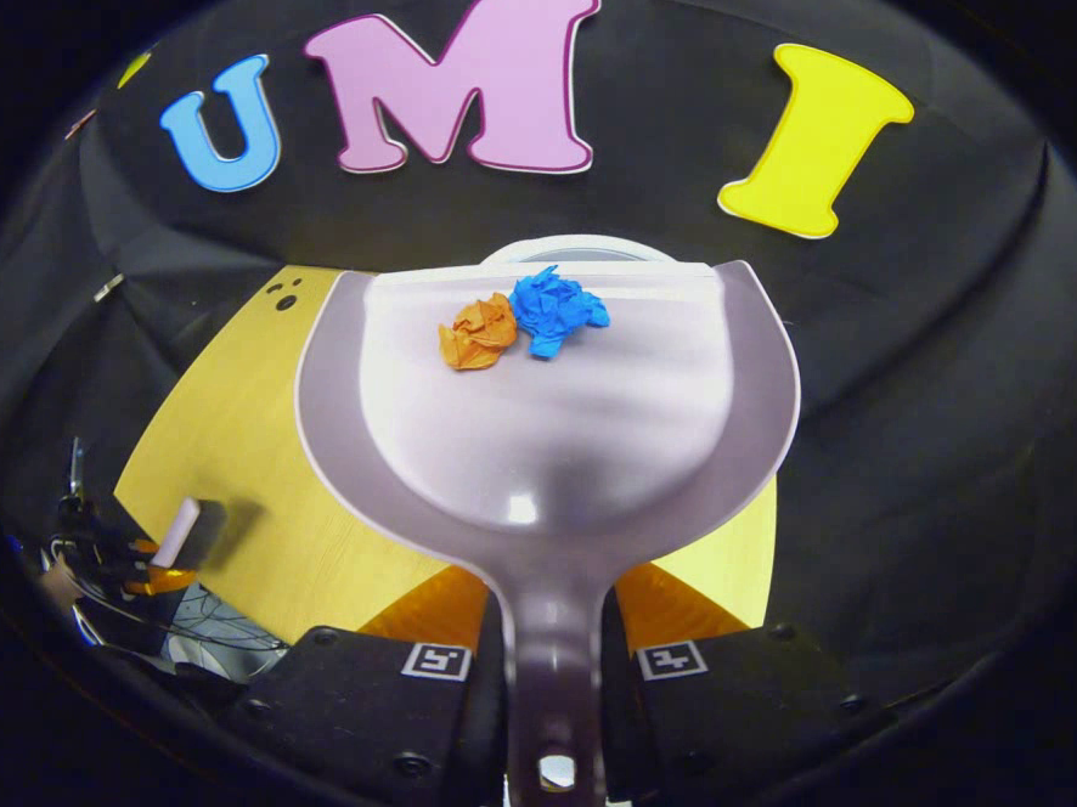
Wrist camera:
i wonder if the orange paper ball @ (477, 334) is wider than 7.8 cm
No
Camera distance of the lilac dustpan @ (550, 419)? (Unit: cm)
16.2
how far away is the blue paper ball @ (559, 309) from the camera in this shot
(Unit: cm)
16.6
